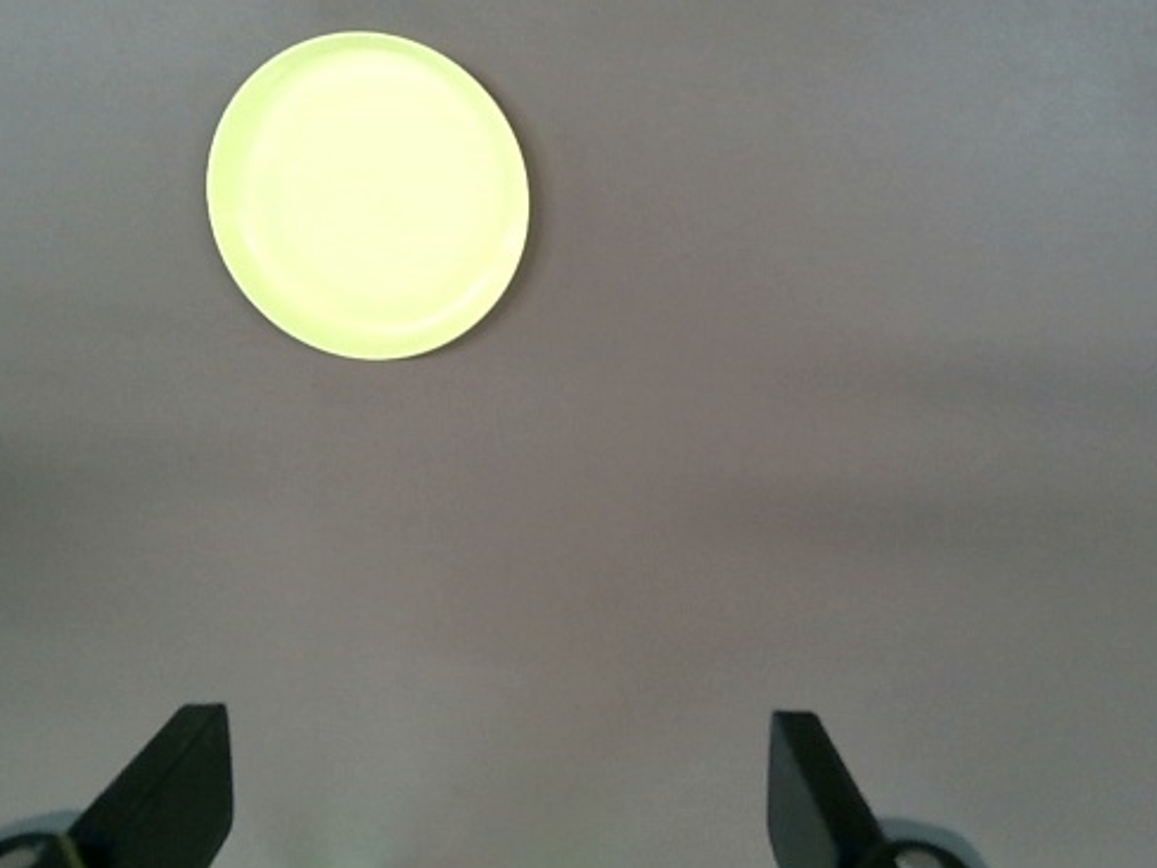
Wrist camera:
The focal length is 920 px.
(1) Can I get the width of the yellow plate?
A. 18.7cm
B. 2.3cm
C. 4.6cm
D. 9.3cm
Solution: A
